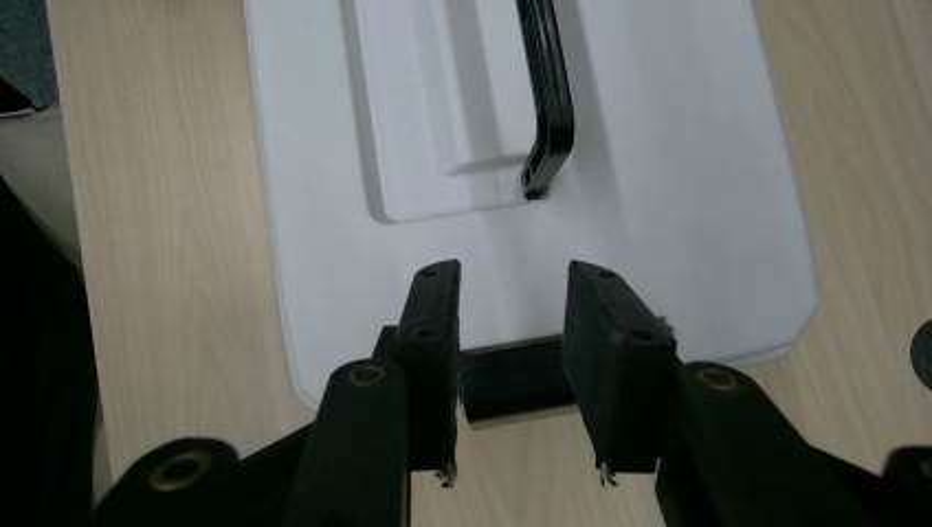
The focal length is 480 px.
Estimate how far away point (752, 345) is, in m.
0.151
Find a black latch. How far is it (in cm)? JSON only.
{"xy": [513, 380], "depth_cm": 14.9}
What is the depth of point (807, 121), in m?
0.309
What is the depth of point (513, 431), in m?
0.291
